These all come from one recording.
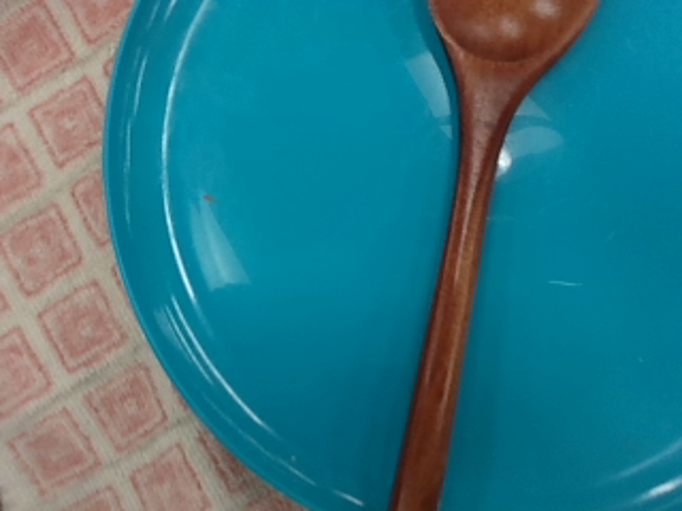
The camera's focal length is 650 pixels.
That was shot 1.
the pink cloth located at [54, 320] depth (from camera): 0.16 m
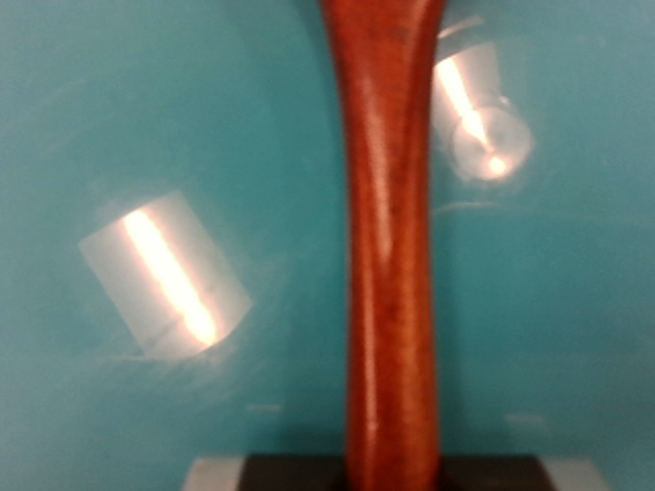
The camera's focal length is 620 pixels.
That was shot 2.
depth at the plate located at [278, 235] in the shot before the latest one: 0.15 m
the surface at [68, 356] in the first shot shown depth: 0.16 m
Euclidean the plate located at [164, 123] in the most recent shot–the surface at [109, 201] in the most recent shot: 0.01 m
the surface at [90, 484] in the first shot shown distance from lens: 0.16 m
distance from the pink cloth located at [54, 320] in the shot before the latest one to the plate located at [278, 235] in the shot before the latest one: 0.06 m
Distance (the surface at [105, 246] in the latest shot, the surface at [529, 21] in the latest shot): 0.06 m
